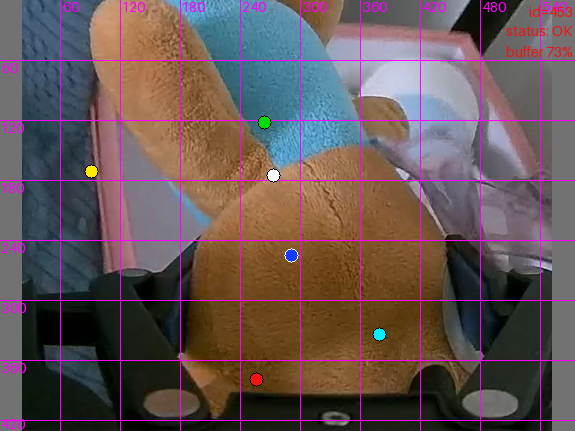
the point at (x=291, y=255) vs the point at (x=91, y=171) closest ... The point at (x=291, y=255)
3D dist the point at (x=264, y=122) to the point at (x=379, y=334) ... 0.055 m
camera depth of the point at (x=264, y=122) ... 0.128 m
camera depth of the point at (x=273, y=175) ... 0.124 m
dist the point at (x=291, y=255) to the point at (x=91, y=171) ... 0.338 m
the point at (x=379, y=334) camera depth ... 0.112 m
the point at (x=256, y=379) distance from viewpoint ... 0.109 m
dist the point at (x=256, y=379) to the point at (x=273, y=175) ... 0.045 m
